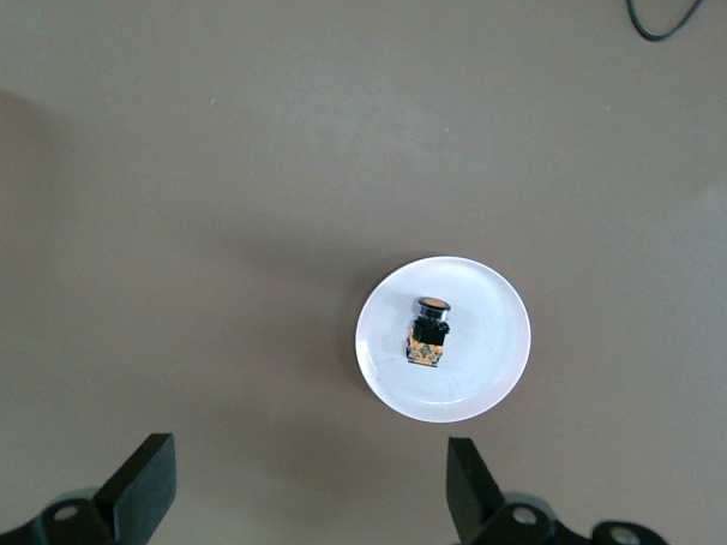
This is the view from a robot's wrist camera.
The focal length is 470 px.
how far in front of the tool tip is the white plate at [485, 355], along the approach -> 33.6 centimeters.
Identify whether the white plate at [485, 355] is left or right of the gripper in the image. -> Right.
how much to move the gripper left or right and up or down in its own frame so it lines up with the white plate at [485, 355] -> 16.6 centimeters right, 6.3 centimeters down.
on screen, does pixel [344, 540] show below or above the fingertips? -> Below.
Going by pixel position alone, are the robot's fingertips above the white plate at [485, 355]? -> No.
